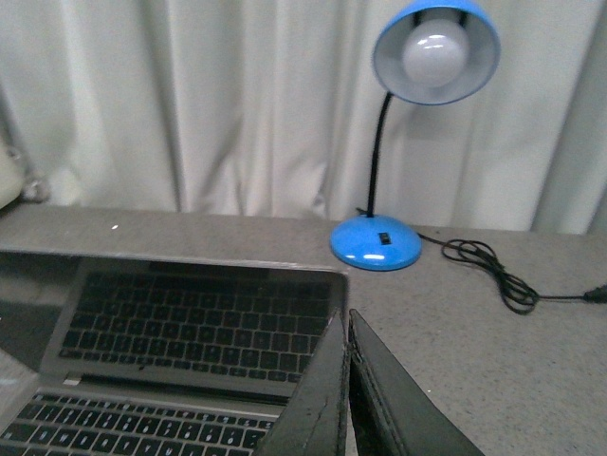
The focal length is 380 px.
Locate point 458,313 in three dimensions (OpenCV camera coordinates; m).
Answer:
(0.192, 0.100, 0.467)

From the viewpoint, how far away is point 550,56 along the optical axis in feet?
1.667

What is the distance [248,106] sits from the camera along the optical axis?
2.027 feet

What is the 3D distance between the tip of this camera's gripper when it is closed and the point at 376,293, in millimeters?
415

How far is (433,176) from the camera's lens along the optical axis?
0.611 metres

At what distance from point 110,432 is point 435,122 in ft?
1.845

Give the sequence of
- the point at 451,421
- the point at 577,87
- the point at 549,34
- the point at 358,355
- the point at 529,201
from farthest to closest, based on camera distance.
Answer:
the point at 529,201 → the point at 577,87 → the point at 549,34 → the point at 451,421 → the point at 358,355

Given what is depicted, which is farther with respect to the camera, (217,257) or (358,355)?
(217,257)

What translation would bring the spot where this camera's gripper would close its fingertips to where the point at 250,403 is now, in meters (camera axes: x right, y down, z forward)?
(-0.058, 0.141, 0.259)

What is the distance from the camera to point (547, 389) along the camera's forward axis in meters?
0.372

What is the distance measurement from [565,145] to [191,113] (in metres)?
0.587

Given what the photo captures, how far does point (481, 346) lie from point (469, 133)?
0.325 meters

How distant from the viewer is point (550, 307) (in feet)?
1.562

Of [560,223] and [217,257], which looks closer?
[217,257]

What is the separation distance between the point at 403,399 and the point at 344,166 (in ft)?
1.901

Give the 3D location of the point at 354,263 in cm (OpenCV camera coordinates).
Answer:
(7.4, 4.5, 55.2)

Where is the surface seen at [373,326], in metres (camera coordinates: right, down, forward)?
(0.083, 0.112, 0.450)

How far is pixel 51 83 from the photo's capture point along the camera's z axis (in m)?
0.654

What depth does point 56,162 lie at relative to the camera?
0.751 metres

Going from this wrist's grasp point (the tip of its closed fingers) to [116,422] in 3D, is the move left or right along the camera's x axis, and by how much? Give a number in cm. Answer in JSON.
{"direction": "left", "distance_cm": 18.8}

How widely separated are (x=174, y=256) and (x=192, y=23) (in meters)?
0.338

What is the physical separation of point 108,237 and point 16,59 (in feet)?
1.089

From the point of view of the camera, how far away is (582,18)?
1.575 feet

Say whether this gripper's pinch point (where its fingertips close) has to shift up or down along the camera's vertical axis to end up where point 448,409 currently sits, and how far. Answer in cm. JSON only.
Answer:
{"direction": "down", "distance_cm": 14.5}

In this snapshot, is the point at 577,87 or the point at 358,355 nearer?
the point at 358,355

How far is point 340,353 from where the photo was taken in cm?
8.0

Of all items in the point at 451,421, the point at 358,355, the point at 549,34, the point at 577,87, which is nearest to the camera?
the point at 358,355
